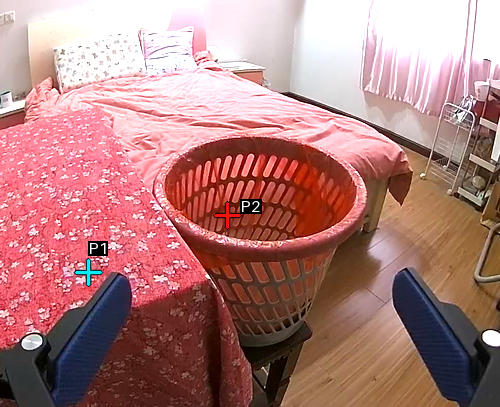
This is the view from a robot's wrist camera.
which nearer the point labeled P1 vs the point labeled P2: The point labeled P1
